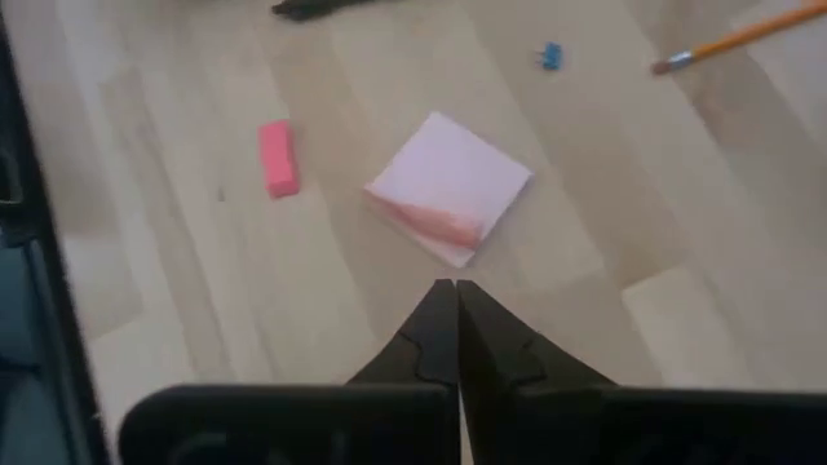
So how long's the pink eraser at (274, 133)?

Approx. 5.1 cm.

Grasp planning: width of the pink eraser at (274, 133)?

Approx. 2.2 cm.

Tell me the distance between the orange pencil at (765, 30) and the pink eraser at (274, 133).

Approx. 31.8 cm.

